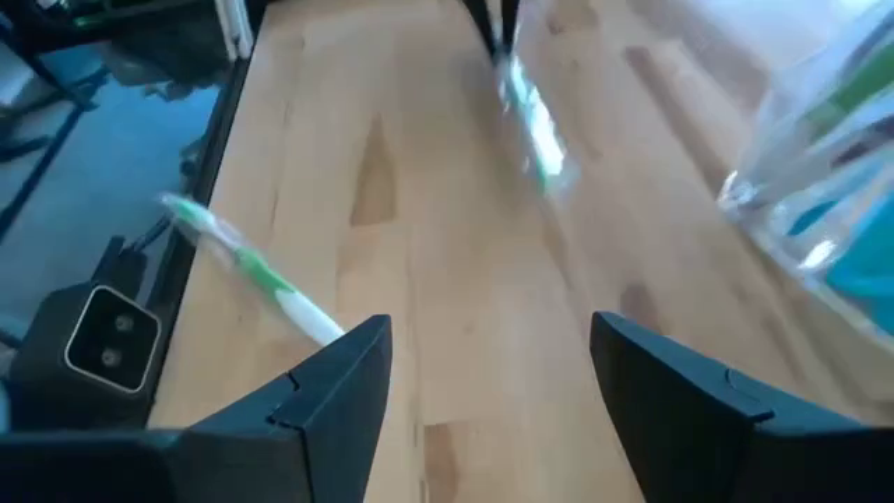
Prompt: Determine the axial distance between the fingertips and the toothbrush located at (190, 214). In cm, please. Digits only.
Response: 18.0

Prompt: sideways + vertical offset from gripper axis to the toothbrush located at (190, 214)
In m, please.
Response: left by 0.180, down by 0.023

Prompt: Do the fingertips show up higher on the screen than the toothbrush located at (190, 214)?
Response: no

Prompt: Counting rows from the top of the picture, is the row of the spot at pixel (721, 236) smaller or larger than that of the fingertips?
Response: smaller

